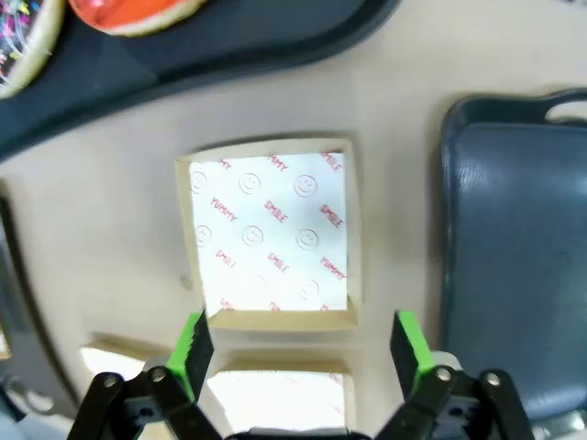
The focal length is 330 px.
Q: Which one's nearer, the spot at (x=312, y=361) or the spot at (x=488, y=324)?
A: The spot at (x=488, y=324)
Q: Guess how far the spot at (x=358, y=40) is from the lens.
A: ~0.221 metres
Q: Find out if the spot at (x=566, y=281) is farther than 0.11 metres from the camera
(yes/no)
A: Yes
